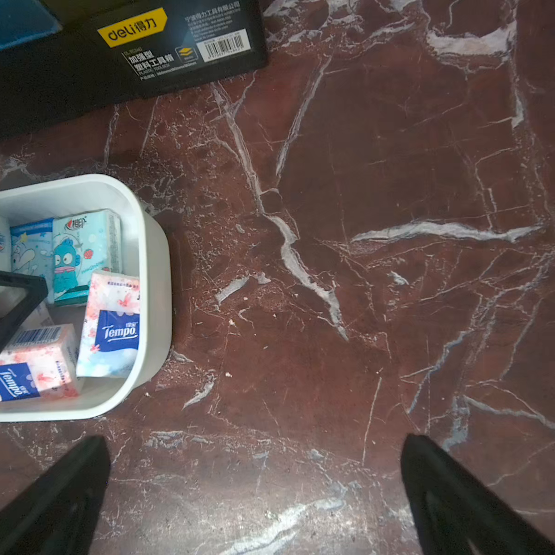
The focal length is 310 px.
Measured from the fingertips, the storage box at (156, 297) is 156mm away.
